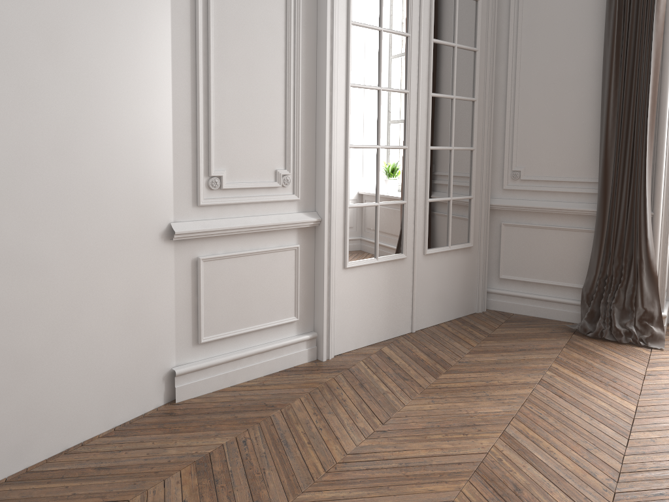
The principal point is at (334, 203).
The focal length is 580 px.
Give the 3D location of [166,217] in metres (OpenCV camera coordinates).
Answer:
(-0.74, 0.06, 2.54)

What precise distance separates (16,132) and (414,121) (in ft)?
7.35

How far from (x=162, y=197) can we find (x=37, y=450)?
1.07 m

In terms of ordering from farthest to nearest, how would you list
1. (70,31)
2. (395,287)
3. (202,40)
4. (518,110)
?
(518,110) > (395,287) > (202,40) > (70,31)

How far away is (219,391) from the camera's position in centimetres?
275

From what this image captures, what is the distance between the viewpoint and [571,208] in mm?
3867

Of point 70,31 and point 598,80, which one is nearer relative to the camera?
point 70,31

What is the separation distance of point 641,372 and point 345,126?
6.70ft

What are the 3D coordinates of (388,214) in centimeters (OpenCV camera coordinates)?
(32, 6, 345)

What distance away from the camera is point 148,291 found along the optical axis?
97.8 inches

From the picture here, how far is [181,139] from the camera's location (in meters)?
2.58

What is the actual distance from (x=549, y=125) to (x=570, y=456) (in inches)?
93.7

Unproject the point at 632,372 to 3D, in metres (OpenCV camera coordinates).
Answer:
(1.58, 0.89, 3.05)

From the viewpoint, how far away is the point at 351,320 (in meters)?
3.30

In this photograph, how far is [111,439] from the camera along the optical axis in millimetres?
2277

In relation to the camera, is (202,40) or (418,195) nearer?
(202,40)

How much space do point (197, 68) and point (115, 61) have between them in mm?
402

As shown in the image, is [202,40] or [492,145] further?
[492,145]

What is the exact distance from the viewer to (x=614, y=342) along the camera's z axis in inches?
139

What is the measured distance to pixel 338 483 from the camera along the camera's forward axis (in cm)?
200

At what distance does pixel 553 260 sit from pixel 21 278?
10.8 feet

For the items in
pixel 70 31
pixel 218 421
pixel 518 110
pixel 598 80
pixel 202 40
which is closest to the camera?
pixel 70 31

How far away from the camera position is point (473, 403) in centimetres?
264
